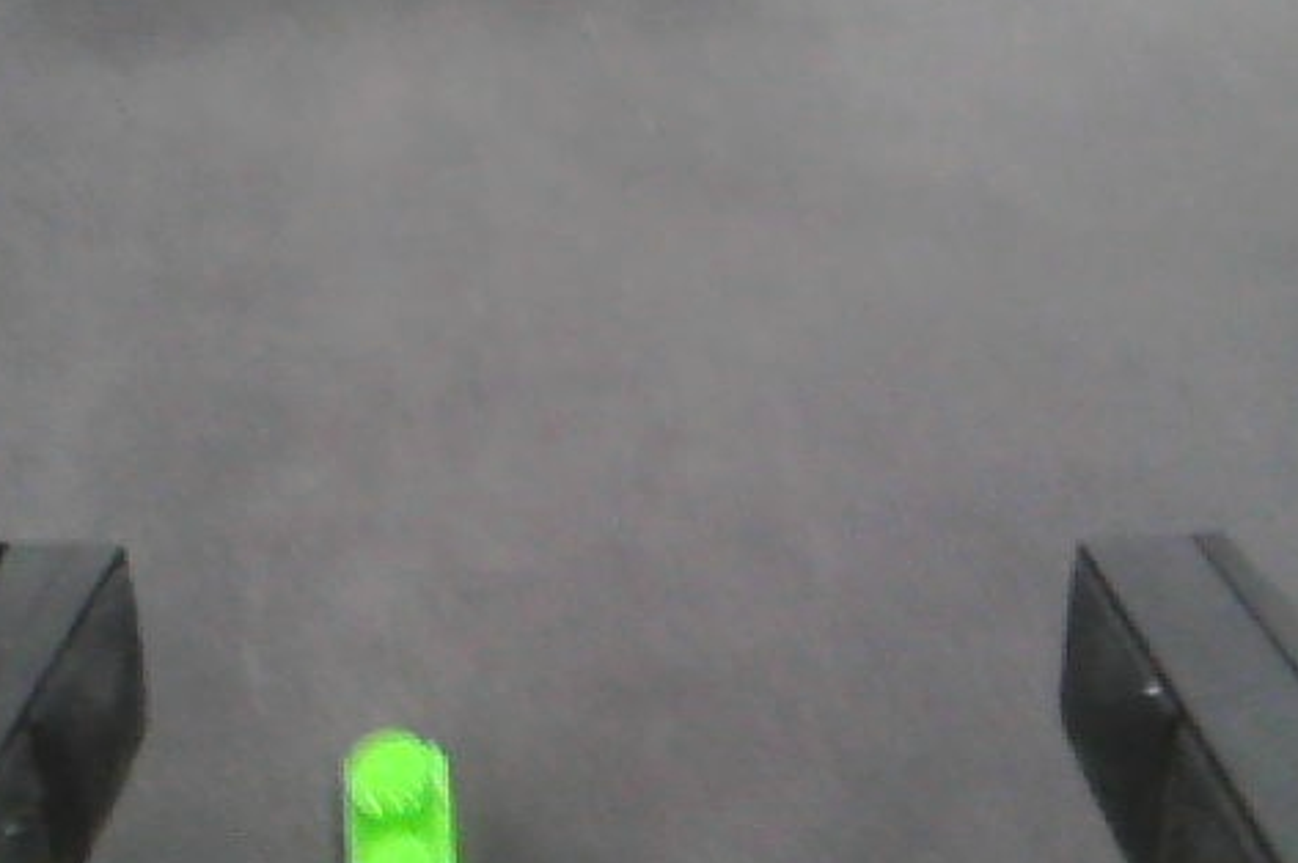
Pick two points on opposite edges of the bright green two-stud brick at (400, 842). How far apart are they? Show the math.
True size ≈ 3.6 cm
Edge pixels: (342, 842), (460, 842)
Size in pixels = 460 - 342 = 118 px
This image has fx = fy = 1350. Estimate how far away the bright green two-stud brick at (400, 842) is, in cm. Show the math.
Depth = focal length * true size / size in pixels = 1350 * 3.6 / 118 = 41.2 cm
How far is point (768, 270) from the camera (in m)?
0.683
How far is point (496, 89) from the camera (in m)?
0.829
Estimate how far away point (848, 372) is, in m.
0.622
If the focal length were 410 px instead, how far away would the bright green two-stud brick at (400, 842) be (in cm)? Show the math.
Depth = focal length * true size / size in pixels = 410 * 3.6 / 118 = 12.5 cm
